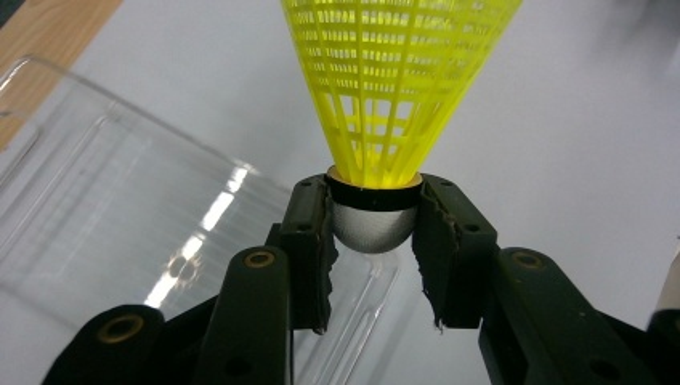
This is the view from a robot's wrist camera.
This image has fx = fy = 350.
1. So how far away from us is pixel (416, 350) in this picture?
25.1 centimeters
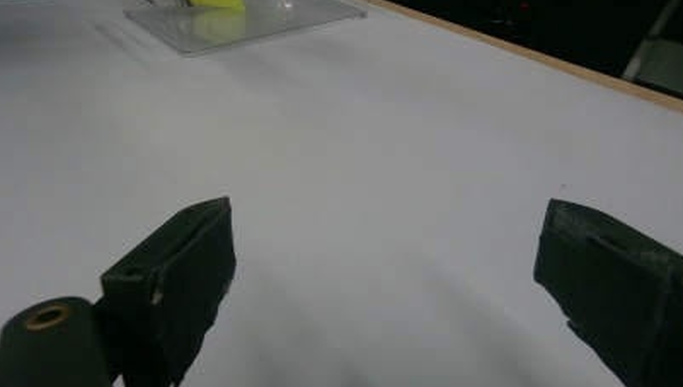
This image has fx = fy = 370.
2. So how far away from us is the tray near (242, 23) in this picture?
43.1 centimeters
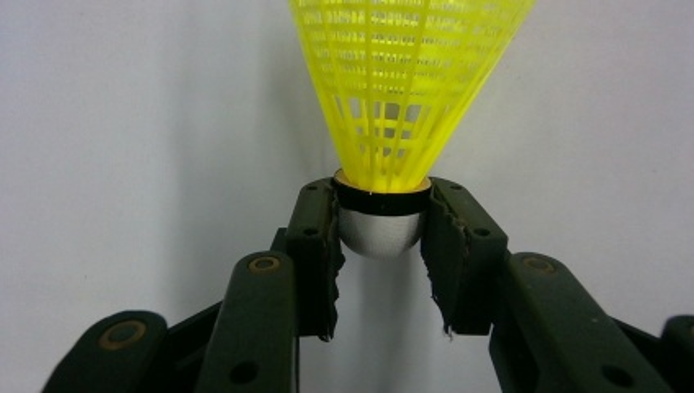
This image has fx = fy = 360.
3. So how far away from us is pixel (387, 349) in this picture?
13.0 centimeters
